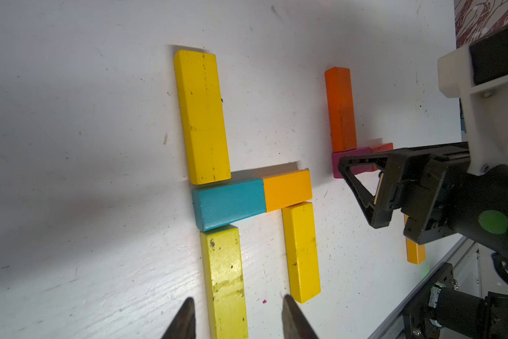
1. Lateral offset direction of the long yellow plank seen at (299, 222) relative to the TCP: left or right?
right
2. Tell me which is closer to the gripper: the teal rectangular block seen at (228, 203) or the yellow block seen at (196, 64).
teal rectangular block
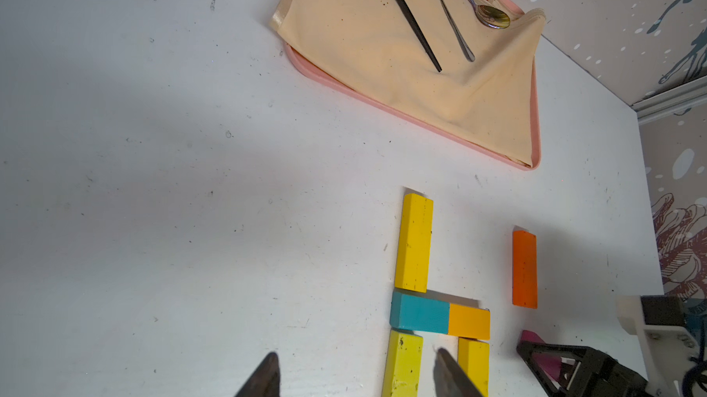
3. Lateral offset direction of the pink tray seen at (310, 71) relative to the TCP: left or right?
left
